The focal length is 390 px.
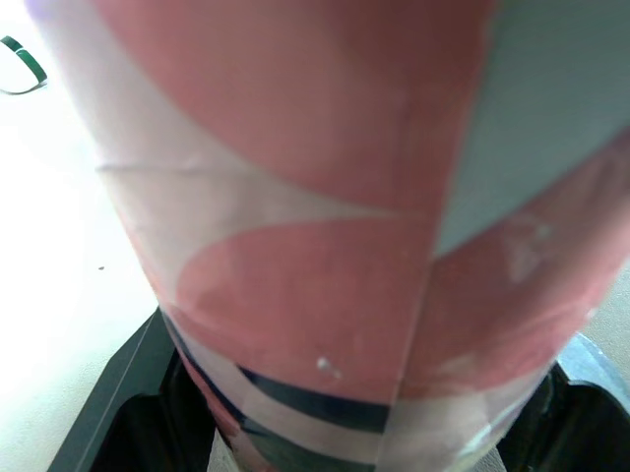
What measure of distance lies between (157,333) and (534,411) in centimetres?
6.8

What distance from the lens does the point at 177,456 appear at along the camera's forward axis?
6.7cm

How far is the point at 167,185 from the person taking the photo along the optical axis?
0.160 feet

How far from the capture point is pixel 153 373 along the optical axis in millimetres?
64

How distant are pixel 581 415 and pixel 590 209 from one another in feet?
0.120

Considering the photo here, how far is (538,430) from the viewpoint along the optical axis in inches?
2.59

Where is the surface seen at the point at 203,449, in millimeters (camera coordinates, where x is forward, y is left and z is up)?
(73, 21, -41)

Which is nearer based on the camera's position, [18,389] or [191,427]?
[191,427]

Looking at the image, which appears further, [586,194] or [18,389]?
[18,389]

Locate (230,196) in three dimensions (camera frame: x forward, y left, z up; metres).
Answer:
(0.046, 0.010, 0.005)

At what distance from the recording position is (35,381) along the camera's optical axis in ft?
0.305

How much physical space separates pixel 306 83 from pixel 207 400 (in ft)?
0.182

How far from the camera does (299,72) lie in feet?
0.125

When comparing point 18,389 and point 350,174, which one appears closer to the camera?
point 350,174

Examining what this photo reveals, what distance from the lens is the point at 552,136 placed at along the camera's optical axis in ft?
0.134

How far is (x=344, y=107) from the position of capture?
0.127ft

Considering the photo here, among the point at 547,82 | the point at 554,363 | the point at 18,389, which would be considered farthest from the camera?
the point at 18,389

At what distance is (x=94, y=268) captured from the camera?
118mm

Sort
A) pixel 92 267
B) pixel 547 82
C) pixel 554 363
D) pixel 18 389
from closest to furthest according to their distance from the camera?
pixel 547 82 → pixel 554 363 → pixel 18 389 → pixel 92 267

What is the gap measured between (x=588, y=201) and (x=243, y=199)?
0.136 ft

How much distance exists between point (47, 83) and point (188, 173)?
0.790 feet

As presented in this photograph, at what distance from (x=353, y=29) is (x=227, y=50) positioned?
0.013 meters

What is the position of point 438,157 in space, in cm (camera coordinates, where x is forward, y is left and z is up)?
(4.0, -1.3, 0.8)
